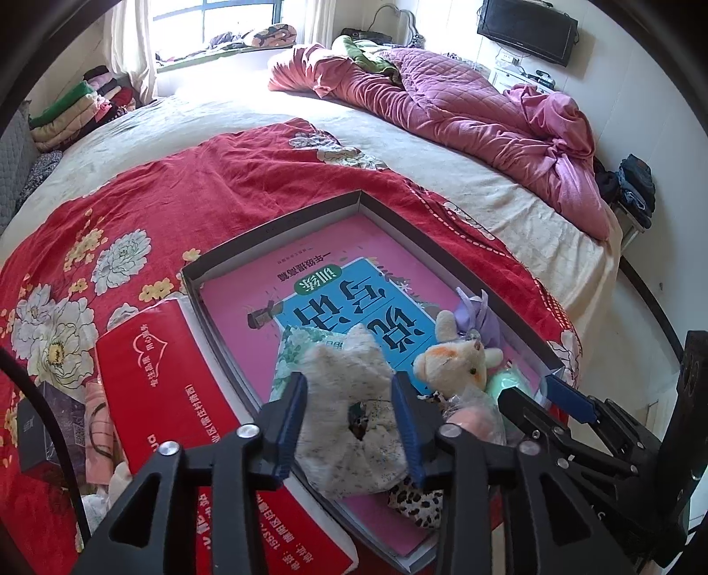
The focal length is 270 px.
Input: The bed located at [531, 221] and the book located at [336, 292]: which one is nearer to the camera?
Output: book
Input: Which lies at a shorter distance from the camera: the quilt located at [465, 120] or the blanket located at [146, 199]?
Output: blanket
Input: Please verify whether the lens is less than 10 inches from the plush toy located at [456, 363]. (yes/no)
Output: Yes
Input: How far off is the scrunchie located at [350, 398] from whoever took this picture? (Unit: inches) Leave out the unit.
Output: 5.9
